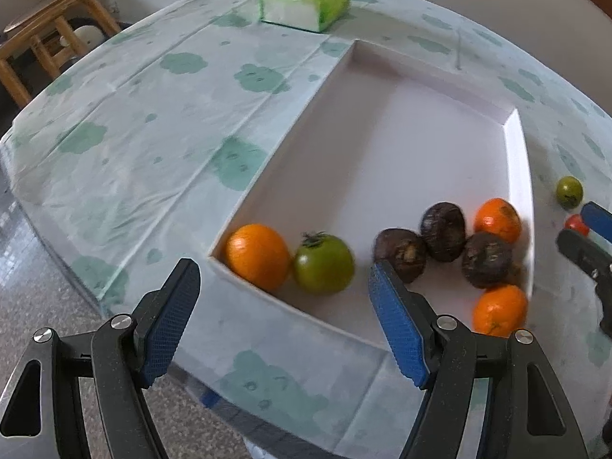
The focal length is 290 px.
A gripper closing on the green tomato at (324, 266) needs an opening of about 3 cm.
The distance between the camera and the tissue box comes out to 33 cm.
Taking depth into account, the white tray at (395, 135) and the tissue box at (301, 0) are 23 cm apart.
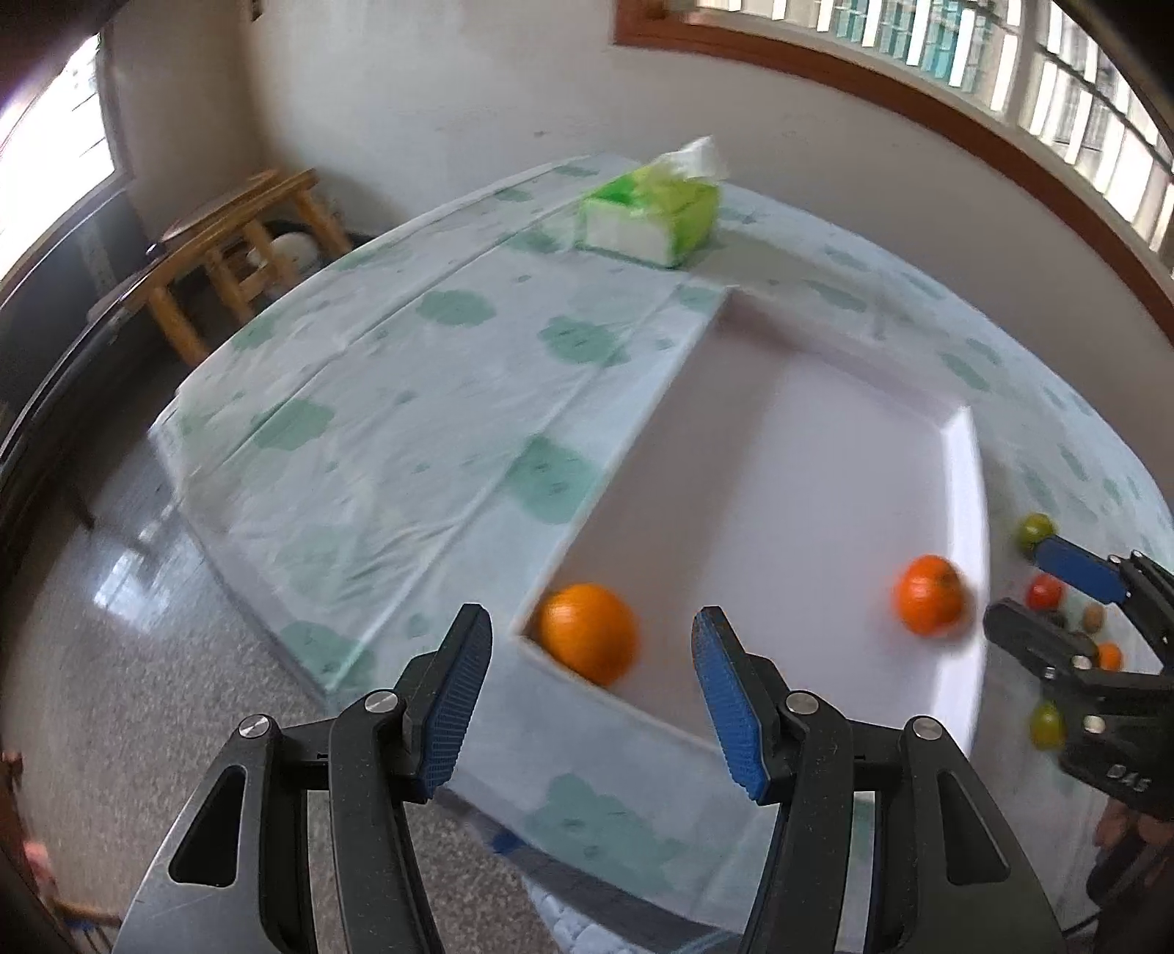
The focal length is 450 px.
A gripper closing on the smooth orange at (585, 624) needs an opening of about 4 cm.
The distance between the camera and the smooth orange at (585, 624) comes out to 16 cm.
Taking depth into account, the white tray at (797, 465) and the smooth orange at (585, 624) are 16 cm apart.
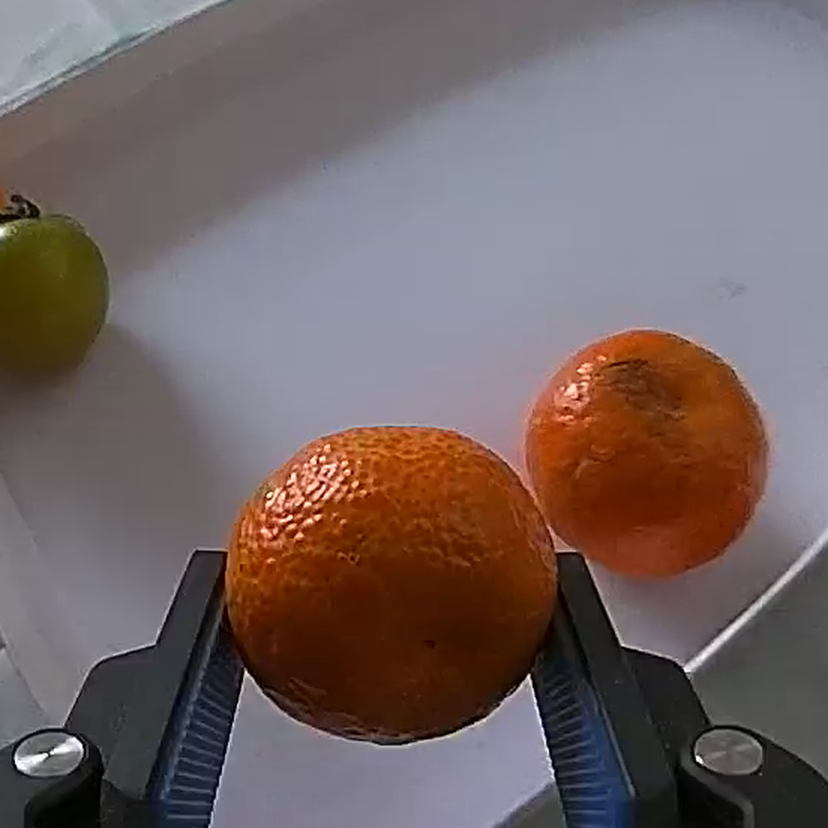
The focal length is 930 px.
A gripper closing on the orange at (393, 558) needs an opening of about 4 cm.
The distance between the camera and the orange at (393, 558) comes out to 10 cm.
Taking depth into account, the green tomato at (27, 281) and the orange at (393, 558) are 12 cm apart.
